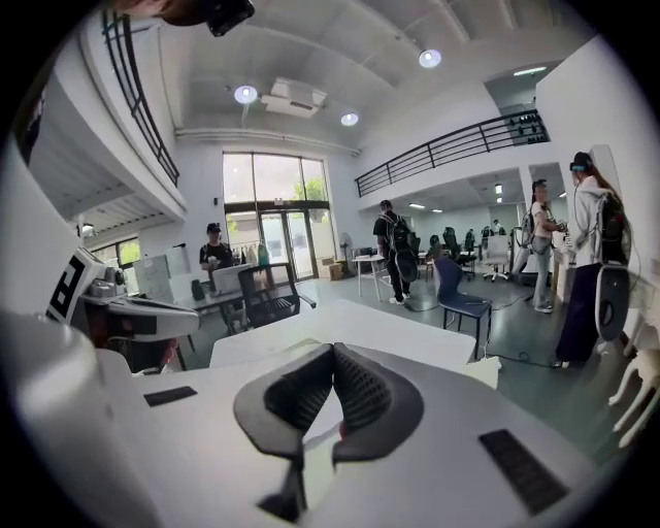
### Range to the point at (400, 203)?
605.6 cm

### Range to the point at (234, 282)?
173.7 cm

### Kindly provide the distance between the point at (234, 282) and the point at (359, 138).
757.0 cm

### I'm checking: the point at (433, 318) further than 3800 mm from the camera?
No

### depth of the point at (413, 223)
784.3 cm

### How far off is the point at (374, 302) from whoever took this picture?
299.1 cm

